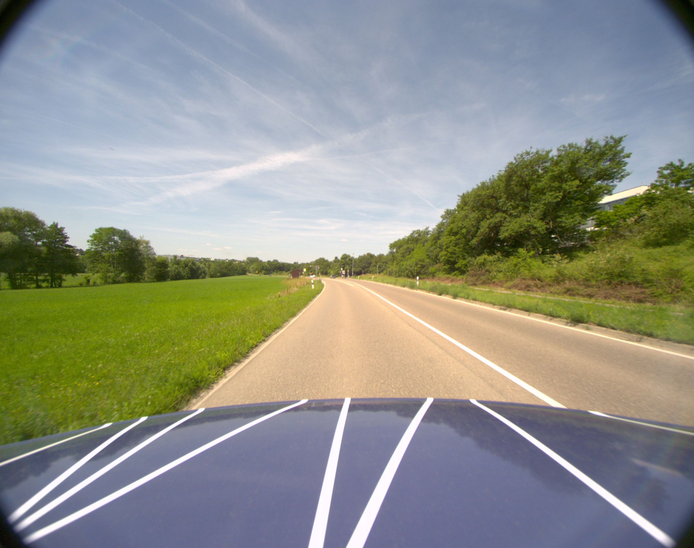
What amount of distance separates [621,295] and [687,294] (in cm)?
206

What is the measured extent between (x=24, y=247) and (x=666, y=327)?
96842mm

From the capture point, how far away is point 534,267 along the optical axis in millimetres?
16791

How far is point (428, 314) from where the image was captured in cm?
963

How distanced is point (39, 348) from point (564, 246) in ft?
103

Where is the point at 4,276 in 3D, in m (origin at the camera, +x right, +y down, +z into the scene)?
(-77.59, -0.06, 54.96)

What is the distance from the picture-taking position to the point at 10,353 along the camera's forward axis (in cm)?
556

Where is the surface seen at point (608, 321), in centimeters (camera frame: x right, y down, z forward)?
(640, 110, 600)

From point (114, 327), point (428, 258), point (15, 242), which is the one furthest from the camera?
point (15, 242)

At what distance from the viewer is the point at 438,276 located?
3597 cm

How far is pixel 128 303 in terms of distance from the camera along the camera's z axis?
658 inches

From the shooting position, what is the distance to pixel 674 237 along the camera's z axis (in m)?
14.2

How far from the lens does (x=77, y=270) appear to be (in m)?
68.2

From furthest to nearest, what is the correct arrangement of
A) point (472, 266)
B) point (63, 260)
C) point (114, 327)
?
point (63, 260) > point (472, 266) > point (114, 327)

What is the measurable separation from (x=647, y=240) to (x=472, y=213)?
11.1 m

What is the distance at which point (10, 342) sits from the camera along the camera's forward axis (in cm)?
719

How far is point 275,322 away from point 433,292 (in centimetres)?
1282

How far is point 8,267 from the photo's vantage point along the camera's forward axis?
180 ft

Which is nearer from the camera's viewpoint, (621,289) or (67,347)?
(67,347)

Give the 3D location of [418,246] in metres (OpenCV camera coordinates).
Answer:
(14.27, -6.09, 49.79)

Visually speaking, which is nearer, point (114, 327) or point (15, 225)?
point (114, 327)

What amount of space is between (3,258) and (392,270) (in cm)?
8949

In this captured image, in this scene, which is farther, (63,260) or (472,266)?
(63,260)
